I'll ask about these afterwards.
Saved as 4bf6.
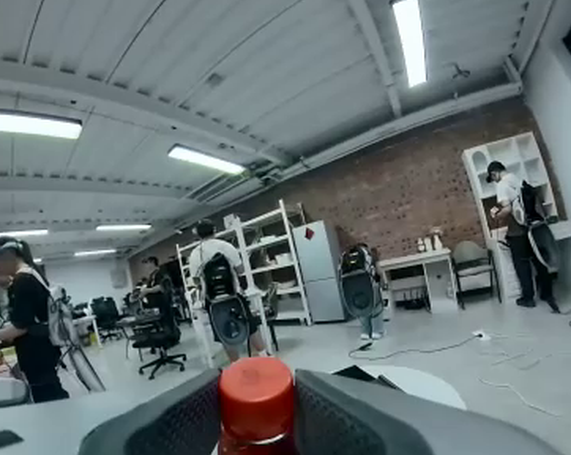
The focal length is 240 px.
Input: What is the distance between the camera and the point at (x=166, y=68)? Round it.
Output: Approx. 6ft
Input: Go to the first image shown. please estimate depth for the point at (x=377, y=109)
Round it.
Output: Approx. 11ft
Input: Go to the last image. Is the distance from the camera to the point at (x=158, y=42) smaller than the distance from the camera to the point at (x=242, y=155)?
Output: Yes
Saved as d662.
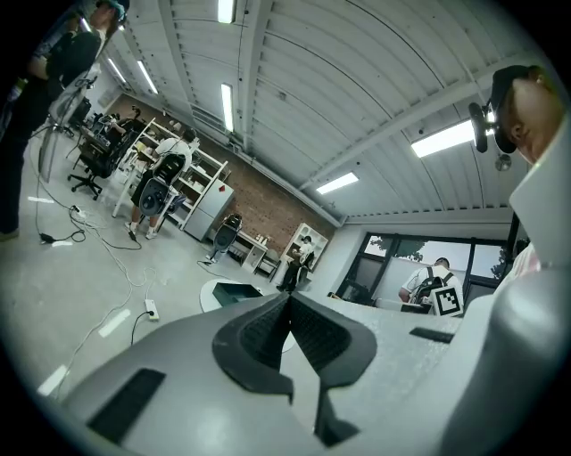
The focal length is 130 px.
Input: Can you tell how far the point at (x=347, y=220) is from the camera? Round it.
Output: Approx. 13ft
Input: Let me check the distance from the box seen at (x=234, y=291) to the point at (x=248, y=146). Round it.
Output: Approx. 12ft
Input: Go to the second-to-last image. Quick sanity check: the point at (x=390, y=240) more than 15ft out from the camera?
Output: No
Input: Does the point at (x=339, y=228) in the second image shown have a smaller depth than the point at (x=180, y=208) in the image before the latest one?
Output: Yes
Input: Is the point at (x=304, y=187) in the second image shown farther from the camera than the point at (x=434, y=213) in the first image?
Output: Yes
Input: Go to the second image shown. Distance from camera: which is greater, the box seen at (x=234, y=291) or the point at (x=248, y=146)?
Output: The point at (x=248, y=146)
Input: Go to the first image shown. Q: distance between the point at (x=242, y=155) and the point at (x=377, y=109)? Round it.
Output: Approx. 7ft
